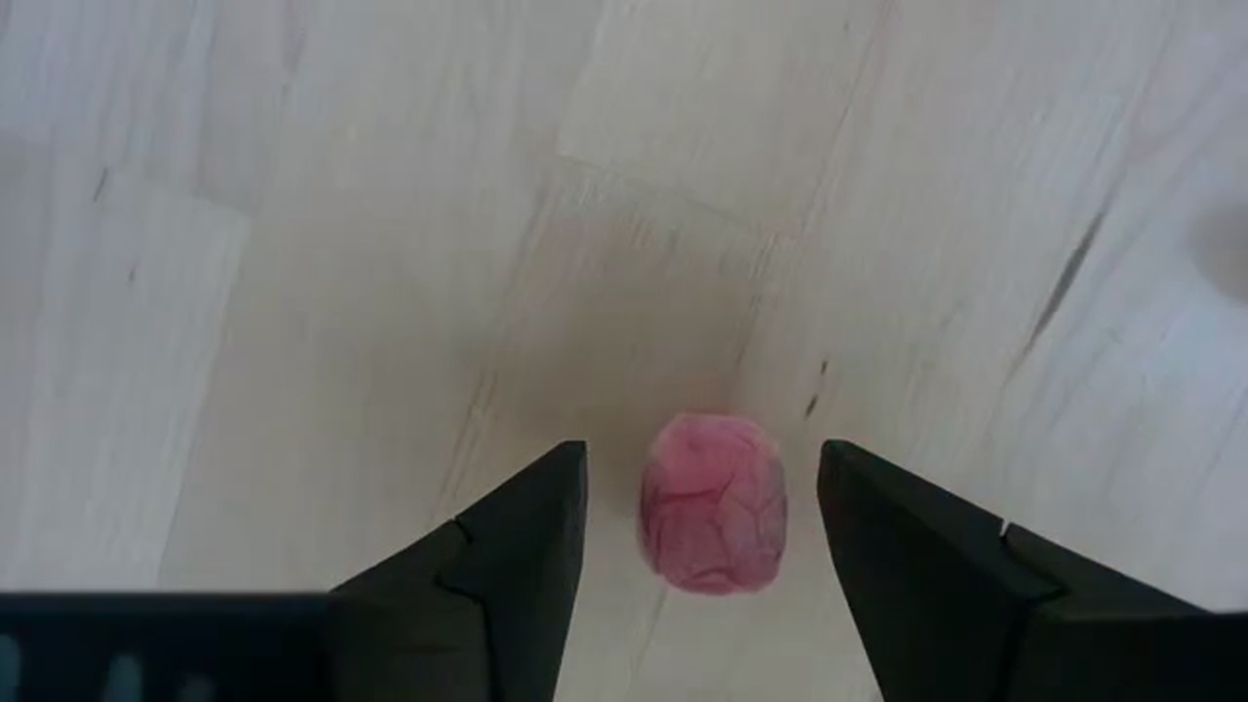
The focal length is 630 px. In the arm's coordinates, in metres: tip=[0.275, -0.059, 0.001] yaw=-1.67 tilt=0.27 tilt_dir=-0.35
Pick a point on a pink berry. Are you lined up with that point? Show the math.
Pink berry: pixel (712, 486)
Going straight down, the gripper lands at: (688, 466)
Gap right in the image ≈ 0.003 m
Gap up in the image ≈ -0.002 m
Image right, in the arm's axes = (cos(yaw), sin(yaw)) = (cos(-1.67), sin(-1.67)) = (-0.099, -0.995)
Image up, in the arm's axes = (-sin(yaw), cos(yaw)) = (0.995, -0.099)
Move = gap right * image right + gap up * image up = 0.003 * (-0.099, -0.995) + (-0.002) * (0.995, -0.099) = (-0.002, -0.003) m
New position = tip + move = (0.275, -0.059) + (-0.002, -0.003) = (0.273, -0.062) m
Distance to move = sqrt((-0.002)^2 + (-0.003)^2) = 0.004 m
Lined up (within 0.02 m)? 0.004 < 0.02, so yes
